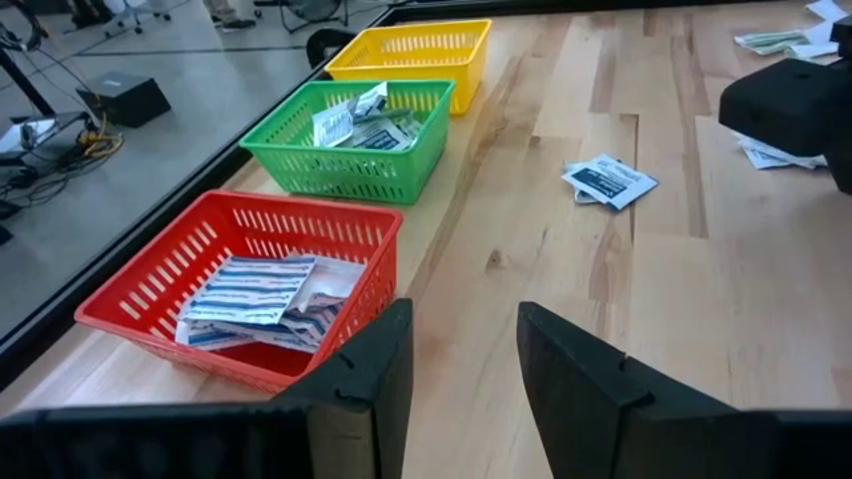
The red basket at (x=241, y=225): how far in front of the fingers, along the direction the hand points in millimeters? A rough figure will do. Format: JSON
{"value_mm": 190}
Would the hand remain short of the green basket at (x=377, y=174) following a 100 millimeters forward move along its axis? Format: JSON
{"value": true}
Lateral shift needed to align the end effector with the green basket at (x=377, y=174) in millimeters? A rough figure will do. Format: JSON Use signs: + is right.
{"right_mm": -50}
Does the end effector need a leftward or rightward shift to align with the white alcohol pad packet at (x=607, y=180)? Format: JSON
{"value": "right"}
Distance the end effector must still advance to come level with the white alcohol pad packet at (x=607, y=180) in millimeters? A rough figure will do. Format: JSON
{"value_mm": 217}
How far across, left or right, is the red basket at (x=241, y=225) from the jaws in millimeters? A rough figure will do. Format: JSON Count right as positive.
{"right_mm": -142}
